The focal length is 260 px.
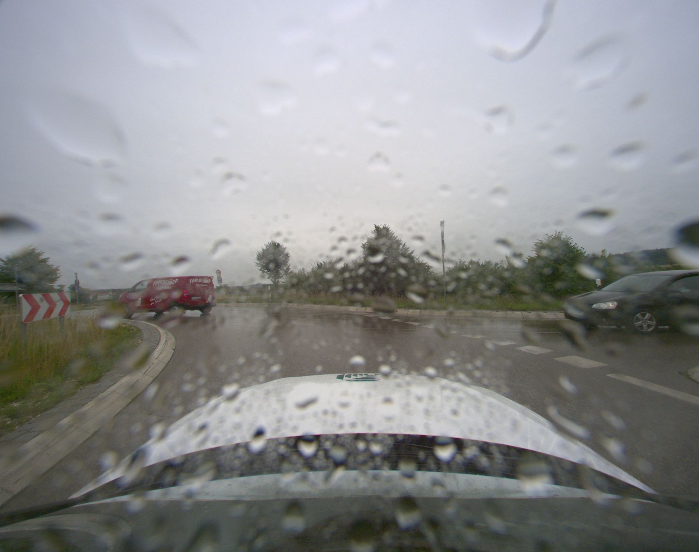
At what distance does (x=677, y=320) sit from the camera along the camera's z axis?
6065 mm

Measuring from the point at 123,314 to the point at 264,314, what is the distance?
9.53m

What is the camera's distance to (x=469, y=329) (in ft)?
23.7

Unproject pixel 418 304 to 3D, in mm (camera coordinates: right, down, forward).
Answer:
(2906, 1360, 11895)

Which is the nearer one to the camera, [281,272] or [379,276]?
[379,276]

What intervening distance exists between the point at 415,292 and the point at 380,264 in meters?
3.23

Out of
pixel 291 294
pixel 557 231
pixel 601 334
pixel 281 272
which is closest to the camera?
pixel 601 334

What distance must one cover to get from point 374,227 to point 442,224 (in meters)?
8.33

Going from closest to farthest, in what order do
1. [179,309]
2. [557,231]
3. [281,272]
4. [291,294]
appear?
[179,309]
[557,231]
[291,294]
[281,272]

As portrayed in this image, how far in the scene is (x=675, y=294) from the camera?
6084mm

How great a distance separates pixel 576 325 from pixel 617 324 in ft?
2.94

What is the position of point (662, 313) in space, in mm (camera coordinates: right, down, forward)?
(7133, 897, 6049)

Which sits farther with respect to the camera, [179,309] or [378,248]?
[378,248]

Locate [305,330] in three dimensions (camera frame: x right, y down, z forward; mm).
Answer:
(-1431, 1638, 7718)

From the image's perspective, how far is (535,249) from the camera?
16678mm

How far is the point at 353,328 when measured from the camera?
25.5 feet

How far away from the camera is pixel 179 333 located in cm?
794

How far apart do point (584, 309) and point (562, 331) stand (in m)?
0.99

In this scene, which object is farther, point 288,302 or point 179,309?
point 288,302

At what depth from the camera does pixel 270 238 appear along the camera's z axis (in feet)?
90.8

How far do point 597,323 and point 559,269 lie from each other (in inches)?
429

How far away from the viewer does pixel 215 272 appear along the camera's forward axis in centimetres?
2765

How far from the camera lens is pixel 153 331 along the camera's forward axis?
740 centimetres
